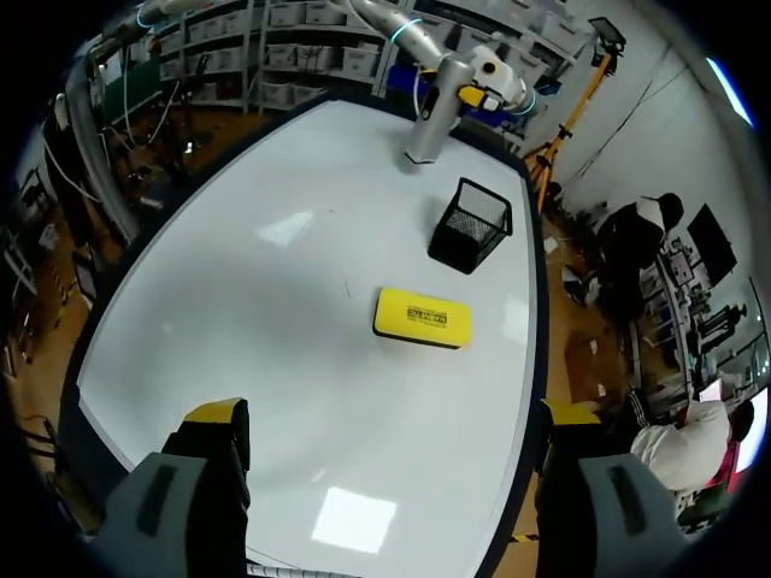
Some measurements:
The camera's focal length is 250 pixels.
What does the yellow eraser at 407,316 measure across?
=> around 52 mm
